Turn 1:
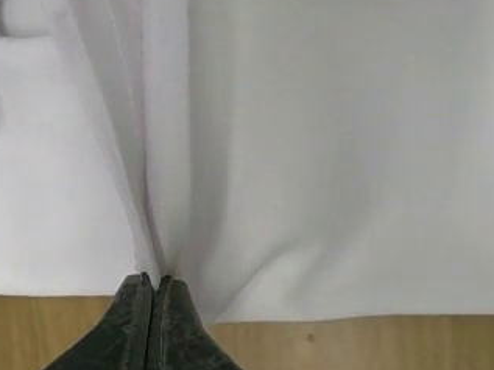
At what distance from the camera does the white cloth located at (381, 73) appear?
Approximately 7.6 in.
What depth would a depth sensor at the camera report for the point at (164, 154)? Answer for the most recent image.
The camera is 7.7 in from the point at (164, 154).
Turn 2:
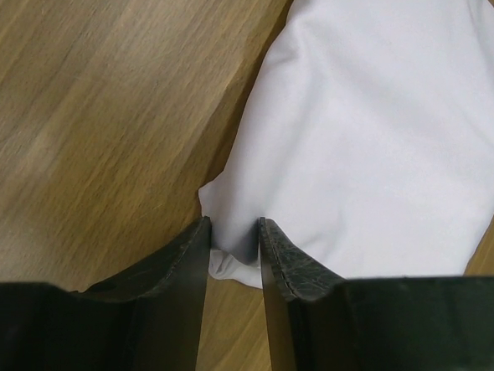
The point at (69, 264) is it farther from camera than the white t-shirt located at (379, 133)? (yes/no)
no
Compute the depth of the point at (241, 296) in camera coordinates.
7.6 in.
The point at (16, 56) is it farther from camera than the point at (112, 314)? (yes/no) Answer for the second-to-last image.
yes
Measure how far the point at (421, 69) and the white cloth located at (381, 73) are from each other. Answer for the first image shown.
My estimate is 0.5 in.
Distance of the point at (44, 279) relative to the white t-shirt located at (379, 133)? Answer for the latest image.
I'd say 7.4 in.
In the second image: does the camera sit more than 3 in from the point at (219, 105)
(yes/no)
yes
